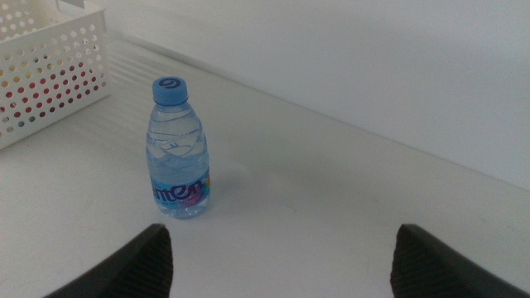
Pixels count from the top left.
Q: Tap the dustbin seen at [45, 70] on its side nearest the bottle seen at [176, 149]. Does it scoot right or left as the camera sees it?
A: left
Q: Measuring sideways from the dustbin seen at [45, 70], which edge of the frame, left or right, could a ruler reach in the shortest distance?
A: left
